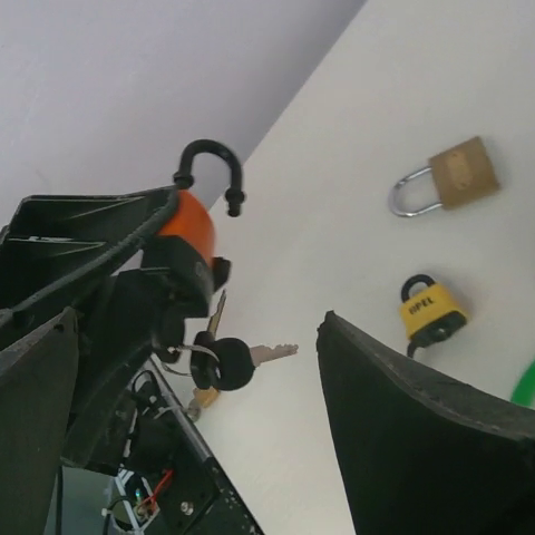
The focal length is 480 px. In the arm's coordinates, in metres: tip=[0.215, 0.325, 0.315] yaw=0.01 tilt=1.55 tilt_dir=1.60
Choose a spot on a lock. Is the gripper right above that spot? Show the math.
Lock: at (431, 312)
Where the gripper would land: (505, 492)
Error right in the picture ≈ -0.002 m
Error up in the picture ≈ 0.136 m
Picture right, in the arm's axes = (cos(yaw), sin(yaw)) = (cos(0.01), sin(0.01)) = (1.000, 0.010)
Picture up, in the arm's axes = (-sin(yaw), cos(yaw)) = (-0.010, 1.000)
Move = error right × picture right + error up × picture up = -0.002 × (1.000, 0.010) + 0.136 × (-0.010, 1.000) = (-0.003, 0.136) m
Target = tip + move = (0.215, 0.325) + (-0.003, 0.136) = (0.212, 0.461) m
Length of the move = √((-0.003)² + 0.136²) = 0.136 m
Lined up (within 0.02 m)? 0.136 ≥ 0.02, so no
